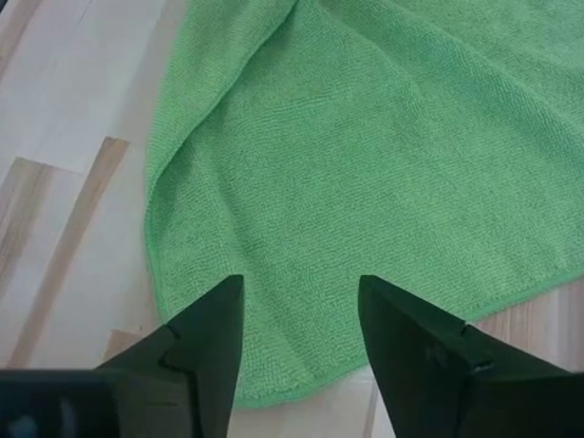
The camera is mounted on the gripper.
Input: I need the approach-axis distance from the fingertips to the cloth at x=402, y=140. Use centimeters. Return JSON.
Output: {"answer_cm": 14.1}
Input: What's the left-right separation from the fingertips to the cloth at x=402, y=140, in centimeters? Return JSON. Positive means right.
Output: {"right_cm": 7.1}
